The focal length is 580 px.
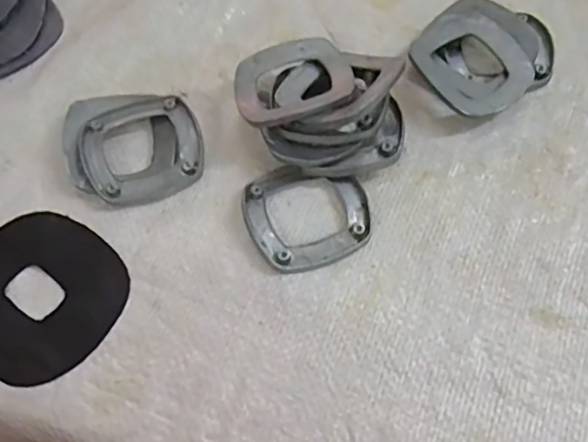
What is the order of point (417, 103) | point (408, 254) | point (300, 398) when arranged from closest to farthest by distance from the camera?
point (300, 398) → point (408, 254) → point (417, 103)

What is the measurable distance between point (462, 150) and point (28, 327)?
0.778ft

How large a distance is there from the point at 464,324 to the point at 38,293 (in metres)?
0.204

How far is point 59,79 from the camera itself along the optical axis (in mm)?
336

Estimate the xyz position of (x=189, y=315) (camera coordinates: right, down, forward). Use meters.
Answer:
(-0.050, 0.045, 0.278)

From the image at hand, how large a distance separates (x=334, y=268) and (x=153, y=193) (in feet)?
0.335

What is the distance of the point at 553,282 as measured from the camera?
28.2cm

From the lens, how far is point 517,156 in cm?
31.5

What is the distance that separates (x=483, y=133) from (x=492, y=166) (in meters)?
0.021

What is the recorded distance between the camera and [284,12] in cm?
36.3

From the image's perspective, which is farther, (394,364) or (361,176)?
(361,176)

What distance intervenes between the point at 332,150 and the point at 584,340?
15.0 cm

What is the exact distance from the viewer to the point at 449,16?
0.339 metres

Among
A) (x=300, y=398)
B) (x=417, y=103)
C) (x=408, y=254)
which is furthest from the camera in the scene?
(x=417, y=103)

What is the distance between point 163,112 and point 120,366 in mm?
136

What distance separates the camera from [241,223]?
294 millimetres

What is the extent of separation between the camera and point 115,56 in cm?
34.6

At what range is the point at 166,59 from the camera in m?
0.346

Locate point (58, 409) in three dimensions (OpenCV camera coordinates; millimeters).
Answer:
(-105, 84, 259)

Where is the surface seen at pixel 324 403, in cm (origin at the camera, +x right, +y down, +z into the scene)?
(1.3, 8.1, 26.0)

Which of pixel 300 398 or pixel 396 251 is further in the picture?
pixel 396 251

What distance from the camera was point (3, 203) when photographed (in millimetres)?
305
